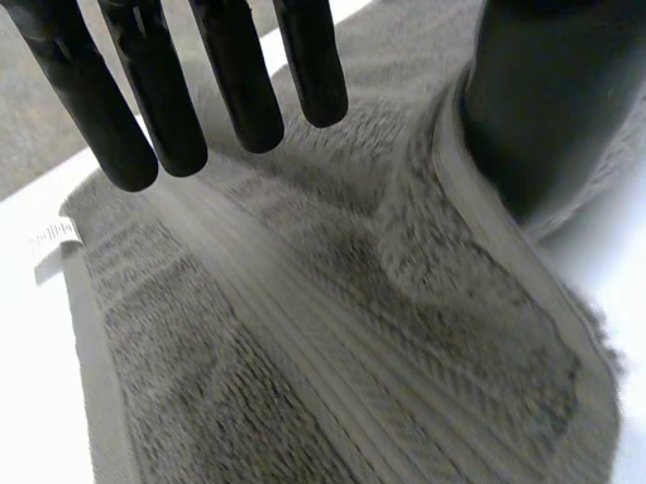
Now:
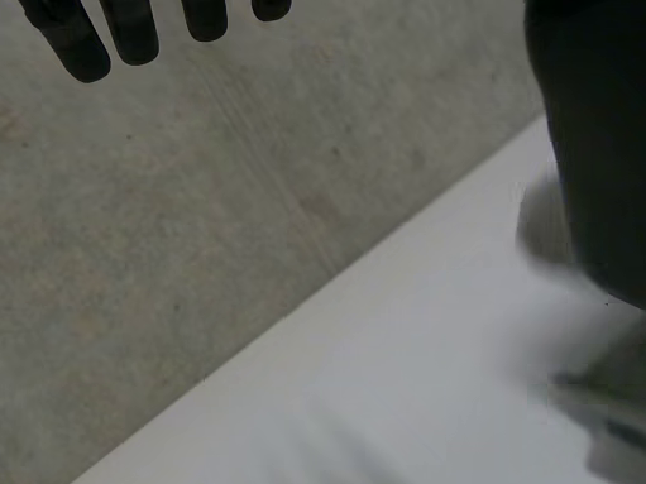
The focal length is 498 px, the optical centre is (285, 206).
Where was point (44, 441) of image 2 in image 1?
out of view
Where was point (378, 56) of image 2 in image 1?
out of view
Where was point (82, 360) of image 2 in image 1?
out of view
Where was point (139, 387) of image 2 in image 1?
[40, 133]
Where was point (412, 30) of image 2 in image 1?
out of view
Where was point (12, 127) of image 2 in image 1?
out of view
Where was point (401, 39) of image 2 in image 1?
out of view
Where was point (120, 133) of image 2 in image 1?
out of view
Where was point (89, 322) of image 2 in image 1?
out of view
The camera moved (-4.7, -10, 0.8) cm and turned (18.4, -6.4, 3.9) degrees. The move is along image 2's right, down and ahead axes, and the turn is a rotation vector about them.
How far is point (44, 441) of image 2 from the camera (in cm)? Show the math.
Match in image 1: out of view, so can't triangulate
Depth: about 59.7 cm
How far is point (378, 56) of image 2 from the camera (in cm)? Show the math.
Match in image 1: out of view, so can't triangulate
Depth: about 74.6 cm
